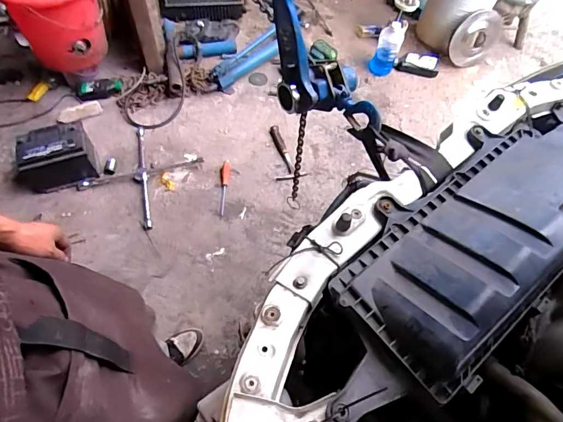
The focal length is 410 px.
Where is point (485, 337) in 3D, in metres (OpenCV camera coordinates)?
(0.245, 0.152, 0.496)

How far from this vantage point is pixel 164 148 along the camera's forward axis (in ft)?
5.923

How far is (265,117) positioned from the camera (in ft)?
6.338

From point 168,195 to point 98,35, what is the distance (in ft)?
2.418

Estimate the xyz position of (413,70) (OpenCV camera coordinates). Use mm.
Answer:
(706, -750, 2207)

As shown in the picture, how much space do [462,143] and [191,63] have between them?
5.217 feet

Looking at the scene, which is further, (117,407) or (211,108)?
(211,108)

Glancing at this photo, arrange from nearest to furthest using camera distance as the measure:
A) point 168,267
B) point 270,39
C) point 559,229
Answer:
point 559,229, point 168,267, point 270,39

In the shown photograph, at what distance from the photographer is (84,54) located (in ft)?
5.601

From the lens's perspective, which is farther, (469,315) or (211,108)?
(211,108)

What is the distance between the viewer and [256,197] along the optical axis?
170.4 cm

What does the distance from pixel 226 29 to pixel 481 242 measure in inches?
78.01

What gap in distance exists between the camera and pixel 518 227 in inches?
22.90

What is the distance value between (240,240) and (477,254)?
110.7cm

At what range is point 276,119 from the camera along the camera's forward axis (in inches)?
76.12

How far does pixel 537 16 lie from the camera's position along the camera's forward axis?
2.322 m

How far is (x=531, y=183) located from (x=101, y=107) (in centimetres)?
178.5

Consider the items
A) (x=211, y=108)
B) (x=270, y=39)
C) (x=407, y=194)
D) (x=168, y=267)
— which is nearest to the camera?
(x=407, y=194)

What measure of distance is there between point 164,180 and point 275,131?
54.1cm

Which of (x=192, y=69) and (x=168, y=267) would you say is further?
(x=192, y=69)

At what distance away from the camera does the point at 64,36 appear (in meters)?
1.525

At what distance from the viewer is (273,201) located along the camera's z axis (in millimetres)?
1686

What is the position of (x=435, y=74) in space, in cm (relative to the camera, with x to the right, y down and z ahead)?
(81.2, -71.9, 217.7)
